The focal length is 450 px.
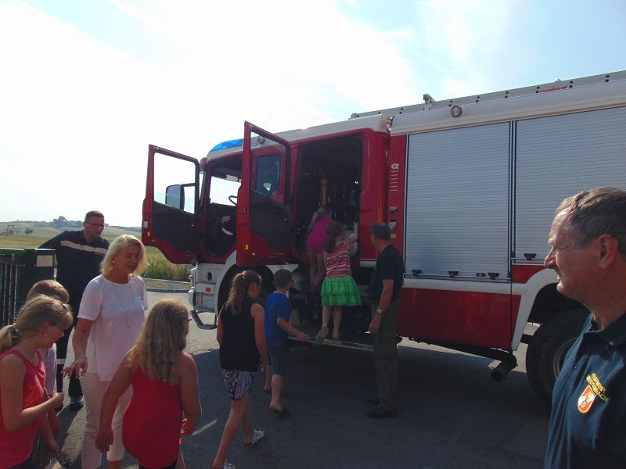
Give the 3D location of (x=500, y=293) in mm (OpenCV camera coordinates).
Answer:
(1863, 587, 4477)

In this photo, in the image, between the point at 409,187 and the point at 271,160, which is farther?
the point at 271,160

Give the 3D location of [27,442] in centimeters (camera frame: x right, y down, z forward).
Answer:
(-148, 108, 234)

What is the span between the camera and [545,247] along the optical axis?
429 centimetres

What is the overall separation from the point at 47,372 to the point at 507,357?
4.22 m

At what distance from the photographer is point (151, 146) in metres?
6.72

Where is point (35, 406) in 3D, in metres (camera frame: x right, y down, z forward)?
(-1.46, 0.90, 2.37)

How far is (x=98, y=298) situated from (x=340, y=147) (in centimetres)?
425

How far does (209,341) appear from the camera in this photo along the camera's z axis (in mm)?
7766

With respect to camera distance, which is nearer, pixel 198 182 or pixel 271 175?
pixel 271 175

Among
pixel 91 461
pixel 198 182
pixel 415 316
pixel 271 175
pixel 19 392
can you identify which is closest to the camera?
pixel 19 392

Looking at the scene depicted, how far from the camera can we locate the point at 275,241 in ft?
19.2

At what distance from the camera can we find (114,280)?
3.19m

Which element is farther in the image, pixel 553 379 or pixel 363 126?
pixel 363 126

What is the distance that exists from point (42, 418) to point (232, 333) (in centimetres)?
140

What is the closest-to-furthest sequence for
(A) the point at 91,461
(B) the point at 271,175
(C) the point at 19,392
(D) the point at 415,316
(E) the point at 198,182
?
1. (C) the point at 19,392
2. (A) the point at 91,461
3. (D) the point at 415,316
4. (B) the point at 271,175
5. (E) the point at 198,182

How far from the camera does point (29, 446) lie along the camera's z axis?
2.36m

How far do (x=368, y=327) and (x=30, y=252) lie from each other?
3.69 m

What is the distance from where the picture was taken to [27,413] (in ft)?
7.45

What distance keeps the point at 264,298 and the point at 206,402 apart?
1687mm

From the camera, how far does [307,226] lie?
6.57 m

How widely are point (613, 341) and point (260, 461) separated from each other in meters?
3.02

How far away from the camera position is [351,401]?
496 cm
